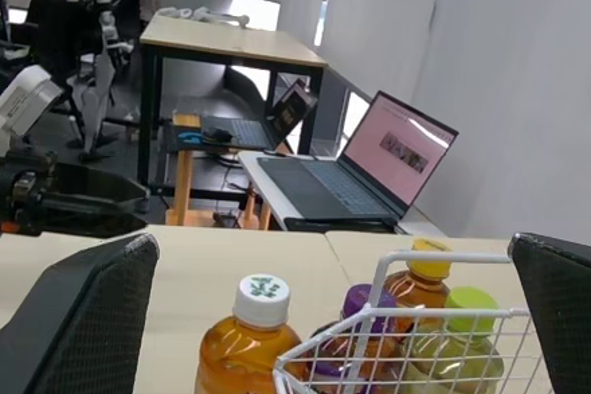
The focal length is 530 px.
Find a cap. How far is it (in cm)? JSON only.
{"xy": [261, 305], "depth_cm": 28.7}
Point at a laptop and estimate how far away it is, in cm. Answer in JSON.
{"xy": [404, 162], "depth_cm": 125.2}
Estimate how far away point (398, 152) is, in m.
1.275
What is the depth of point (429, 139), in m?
1.212
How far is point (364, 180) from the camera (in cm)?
133.3
